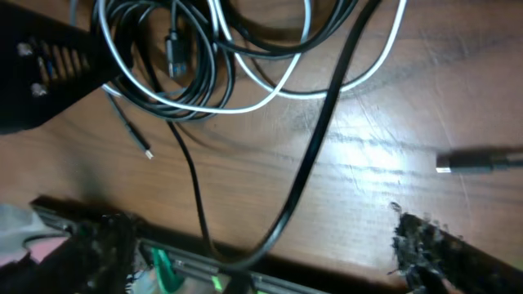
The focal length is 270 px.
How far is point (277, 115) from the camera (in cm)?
19.2
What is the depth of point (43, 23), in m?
0.143
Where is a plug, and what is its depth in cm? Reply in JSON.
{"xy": [175, 42], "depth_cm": 18.1}
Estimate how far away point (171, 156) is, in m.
0.269
